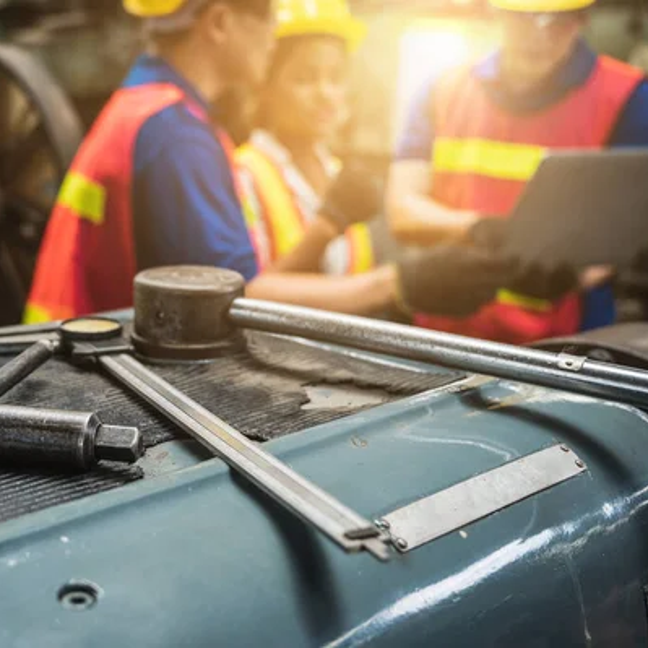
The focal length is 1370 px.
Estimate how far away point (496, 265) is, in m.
2.210
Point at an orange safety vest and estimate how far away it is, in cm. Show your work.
Location: (504, 172)
Edges: (484, 335), (598, 59)
Apparent span = √((598 − 484)² + (335 − 59)²) = 299 px
Actual span ≈ 58.5 cm
Depth = focal length × actual span / apparent span = 1370 × 58.5 / 299 = 268.0 cm
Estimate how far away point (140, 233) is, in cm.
215.0
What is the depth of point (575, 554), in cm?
104.3
